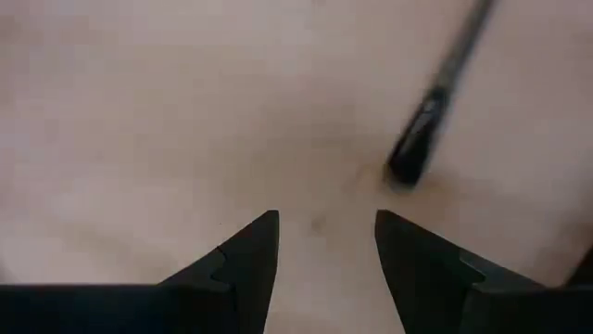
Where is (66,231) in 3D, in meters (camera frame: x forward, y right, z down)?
(0.151, -0.117, 0.032)

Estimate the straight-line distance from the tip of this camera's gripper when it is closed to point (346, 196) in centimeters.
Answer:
2.7

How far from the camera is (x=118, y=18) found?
128mm

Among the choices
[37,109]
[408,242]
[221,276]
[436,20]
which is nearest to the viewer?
[221,276]

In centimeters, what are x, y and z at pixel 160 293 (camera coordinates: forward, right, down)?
(3.4, -1.6, 1.4)

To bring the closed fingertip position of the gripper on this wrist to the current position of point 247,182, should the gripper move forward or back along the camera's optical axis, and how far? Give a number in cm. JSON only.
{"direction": "forward", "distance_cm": 2.7}

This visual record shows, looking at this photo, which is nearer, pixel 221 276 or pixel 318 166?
pixel 221 276

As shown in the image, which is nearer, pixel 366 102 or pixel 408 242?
pixel 408 242

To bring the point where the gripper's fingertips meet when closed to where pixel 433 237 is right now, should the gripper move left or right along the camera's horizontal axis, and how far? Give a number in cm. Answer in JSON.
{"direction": "right", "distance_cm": 2.6}

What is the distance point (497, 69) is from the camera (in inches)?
4.63

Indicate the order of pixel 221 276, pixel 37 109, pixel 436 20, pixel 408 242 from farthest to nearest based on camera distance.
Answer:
pixel 37 109
pixel 436 20
pixel 408 242
pixel 221 276

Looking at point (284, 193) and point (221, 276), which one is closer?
point (221, 276)

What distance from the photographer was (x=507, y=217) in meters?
0.128

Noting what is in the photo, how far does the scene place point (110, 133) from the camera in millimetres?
139

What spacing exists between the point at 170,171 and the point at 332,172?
0.075 meters

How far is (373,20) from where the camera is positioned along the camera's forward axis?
0.119 m

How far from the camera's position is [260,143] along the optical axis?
0.436 ft

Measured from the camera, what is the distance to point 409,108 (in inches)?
4.88

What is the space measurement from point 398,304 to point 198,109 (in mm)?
108

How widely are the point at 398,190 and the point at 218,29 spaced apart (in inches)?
4.04

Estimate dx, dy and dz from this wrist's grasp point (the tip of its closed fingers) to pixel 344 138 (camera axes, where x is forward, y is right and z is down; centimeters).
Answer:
(2.0, 0.9, -3.1)

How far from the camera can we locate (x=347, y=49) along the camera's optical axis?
12.2cm

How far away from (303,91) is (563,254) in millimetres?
132

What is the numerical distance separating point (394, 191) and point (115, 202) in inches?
5.16

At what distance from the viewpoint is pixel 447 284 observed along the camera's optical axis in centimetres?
6.4

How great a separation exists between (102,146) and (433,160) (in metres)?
0.149

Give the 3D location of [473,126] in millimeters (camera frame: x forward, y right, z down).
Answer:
(123, 72, -17)
